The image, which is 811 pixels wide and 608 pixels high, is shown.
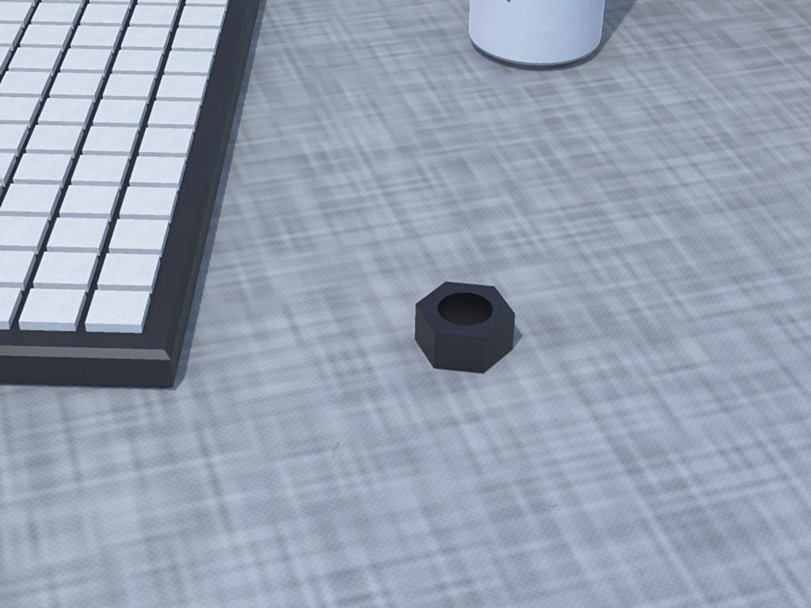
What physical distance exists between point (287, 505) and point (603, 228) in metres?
0.165

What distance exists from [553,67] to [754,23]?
97 millimetres

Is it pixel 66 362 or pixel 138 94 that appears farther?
pixel 138 94

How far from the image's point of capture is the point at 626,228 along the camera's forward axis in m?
0.514

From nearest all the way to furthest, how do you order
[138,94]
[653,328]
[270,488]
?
[270,488]
[653,328]
[138,94]

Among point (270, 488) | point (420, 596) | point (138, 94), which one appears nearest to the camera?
point (420, 596)

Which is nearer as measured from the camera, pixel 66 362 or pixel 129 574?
pixel 129 574

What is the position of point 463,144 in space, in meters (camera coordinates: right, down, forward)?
(0.021, -0.058, 0.557)

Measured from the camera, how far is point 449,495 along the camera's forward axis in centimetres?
41.0

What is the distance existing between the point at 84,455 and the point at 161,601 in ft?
0.195

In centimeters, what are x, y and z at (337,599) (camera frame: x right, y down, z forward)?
(-1.7, 7.3, 37.9)

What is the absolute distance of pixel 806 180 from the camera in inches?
21.27

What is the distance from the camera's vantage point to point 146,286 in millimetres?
455

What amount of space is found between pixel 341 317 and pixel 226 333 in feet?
0.117

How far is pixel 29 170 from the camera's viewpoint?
50.5 centimetres

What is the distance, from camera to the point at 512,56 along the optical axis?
1.962ft

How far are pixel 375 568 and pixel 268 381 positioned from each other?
80 millimetres

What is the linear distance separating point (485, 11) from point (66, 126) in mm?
170

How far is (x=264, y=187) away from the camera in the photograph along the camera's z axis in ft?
1.743

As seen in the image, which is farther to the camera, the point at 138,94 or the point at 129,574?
the point at 138,94

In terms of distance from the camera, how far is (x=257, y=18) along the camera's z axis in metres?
0.636

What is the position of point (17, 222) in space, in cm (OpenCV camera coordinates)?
(-12.1, -2.5, 48.1)

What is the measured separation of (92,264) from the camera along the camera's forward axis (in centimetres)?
46.3
